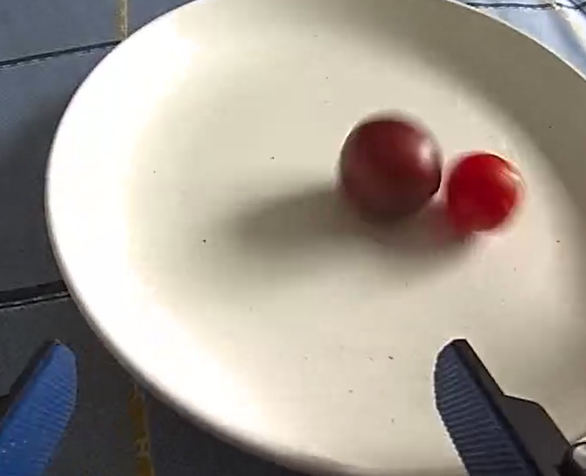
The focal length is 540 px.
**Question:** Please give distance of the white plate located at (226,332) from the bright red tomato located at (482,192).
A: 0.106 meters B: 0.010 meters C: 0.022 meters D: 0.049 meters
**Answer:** A

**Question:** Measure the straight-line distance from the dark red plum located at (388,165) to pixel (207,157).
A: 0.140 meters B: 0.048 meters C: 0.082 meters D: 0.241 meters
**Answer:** C

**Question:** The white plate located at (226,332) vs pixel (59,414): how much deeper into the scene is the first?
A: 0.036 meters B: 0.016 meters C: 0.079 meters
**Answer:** C

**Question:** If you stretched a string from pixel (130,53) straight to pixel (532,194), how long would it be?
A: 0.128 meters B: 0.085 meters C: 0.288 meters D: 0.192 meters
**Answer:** D

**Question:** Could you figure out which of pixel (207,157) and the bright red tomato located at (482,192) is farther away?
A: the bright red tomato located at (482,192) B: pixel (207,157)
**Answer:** B

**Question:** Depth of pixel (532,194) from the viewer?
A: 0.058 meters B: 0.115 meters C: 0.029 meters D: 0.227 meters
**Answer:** D

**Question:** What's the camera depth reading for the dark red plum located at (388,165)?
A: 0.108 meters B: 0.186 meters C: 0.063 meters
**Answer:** B

